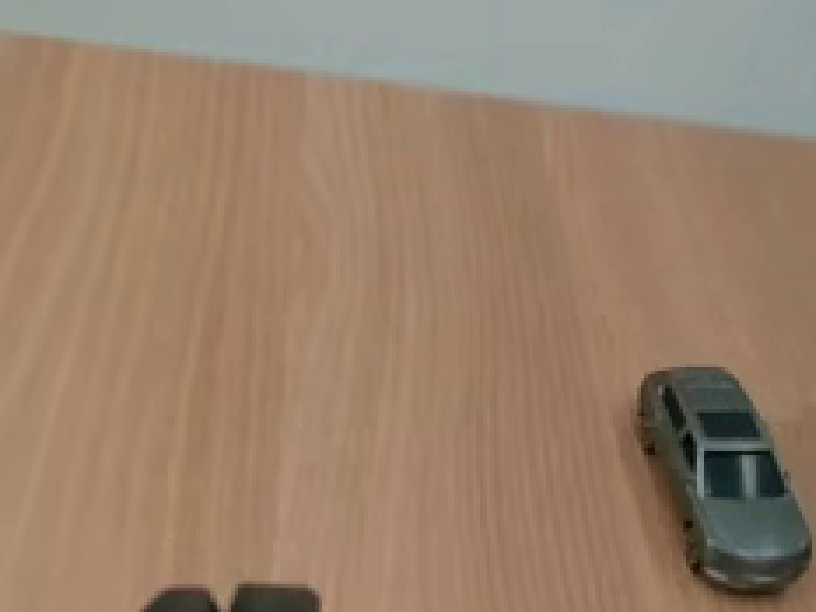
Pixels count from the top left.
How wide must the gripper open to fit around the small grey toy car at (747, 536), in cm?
2.6 centimeters
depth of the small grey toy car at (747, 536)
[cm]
30.5 centimeters
